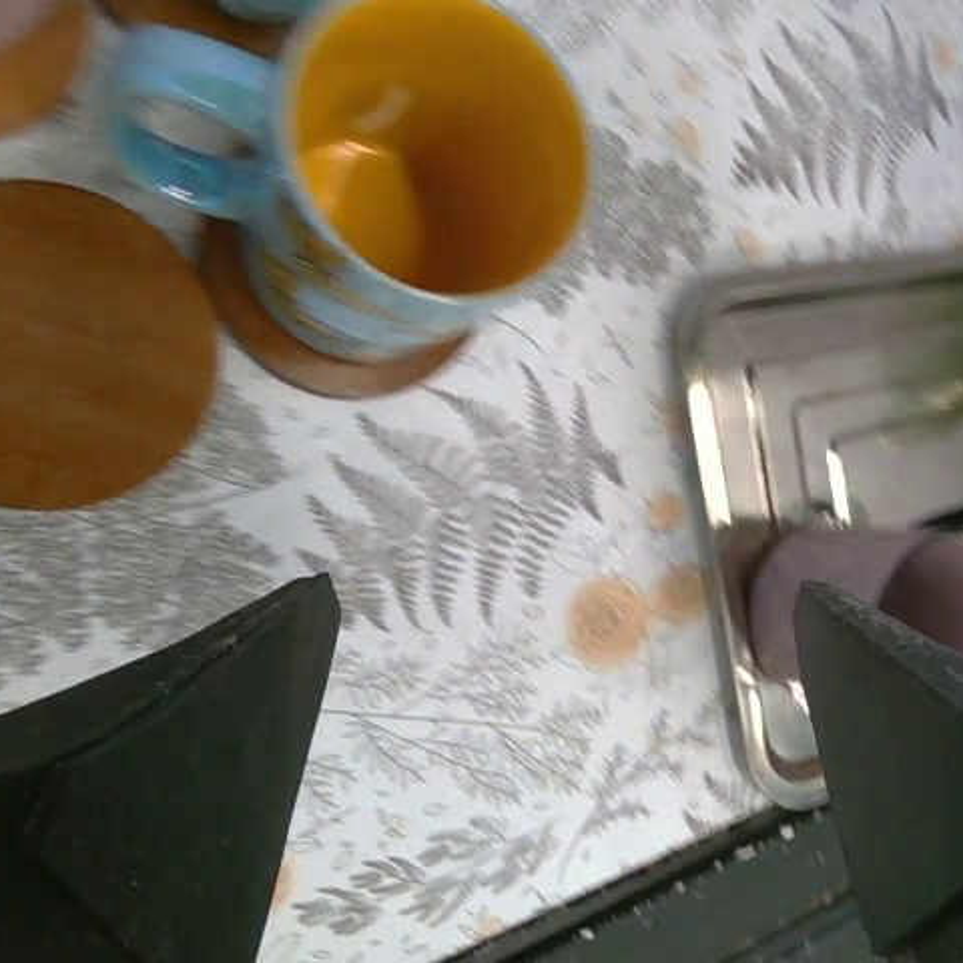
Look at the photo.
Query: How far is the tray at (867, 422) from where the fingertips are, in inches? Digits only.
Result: 13
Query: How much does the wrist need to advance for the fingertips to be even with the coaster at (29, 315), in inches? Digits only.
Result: 6
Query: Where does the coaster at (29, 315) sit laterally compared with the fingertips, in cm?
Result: 18 left
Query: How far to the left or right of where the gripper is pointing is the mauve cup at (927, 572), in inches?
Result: 6 right
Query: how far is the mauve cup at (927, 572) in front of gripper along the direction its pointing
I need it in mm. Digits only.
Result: 138
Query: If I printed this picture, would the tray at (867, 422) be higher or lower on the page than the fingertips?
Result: higher
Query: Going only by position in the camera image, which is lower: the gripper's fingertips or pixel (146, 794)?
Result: pixel (146, 794)
